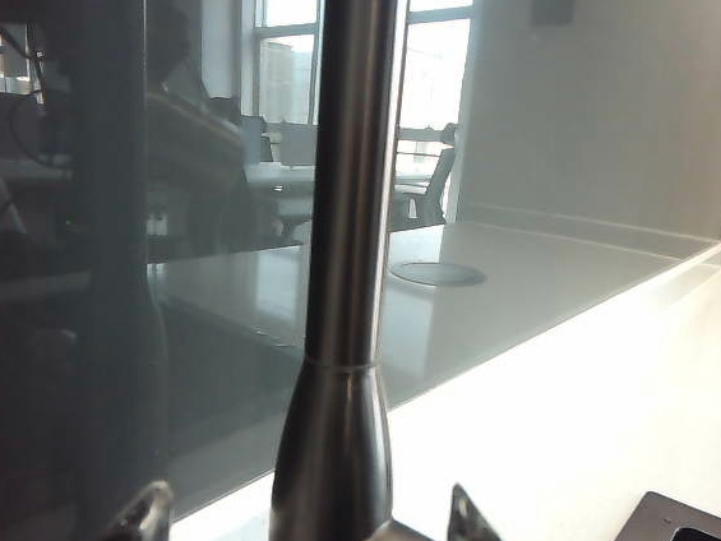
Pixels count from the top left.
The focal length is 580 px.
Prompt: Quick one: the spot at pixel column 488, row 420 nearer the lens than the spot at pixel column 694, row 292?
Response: Yes.

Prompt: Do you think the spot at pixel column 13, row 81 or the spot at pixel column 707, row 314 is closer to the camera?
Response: The spot at pixel column 13, row 81.

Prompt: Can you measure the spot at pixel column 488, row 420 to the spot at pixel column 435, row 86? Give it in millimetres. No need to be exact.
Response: 236 millimetres.

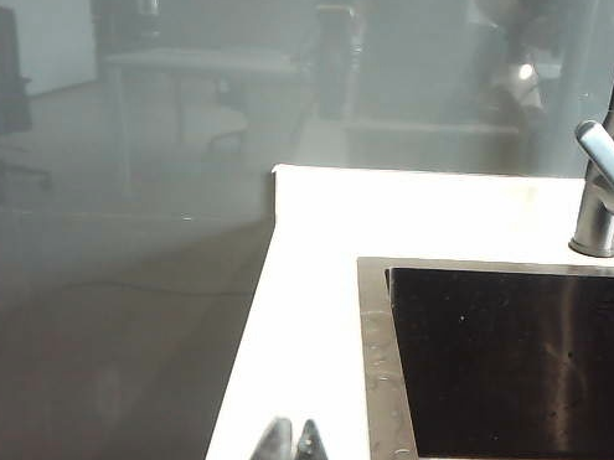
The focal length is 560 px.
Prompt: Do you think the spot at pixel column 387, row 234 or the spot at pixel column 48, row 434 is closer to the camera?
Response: The spot at pixel column 387, row 234.

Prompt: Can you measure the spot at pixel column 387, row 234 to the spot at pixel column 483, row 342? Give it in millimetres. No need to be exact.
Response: 151 millimetres.

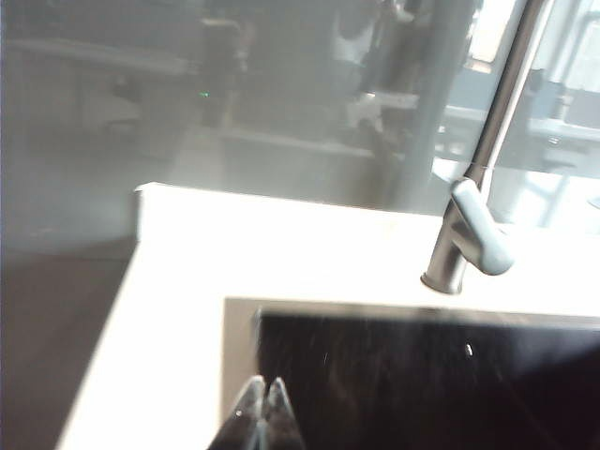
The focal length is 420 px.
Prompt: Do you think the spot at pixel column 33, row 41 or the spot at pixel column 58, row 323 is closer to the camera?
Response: The spot at pixel column 33, row 41.

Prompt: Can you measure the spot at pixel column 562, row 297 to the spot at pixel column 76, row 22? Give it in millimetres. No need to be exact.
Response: 595 millimetres.

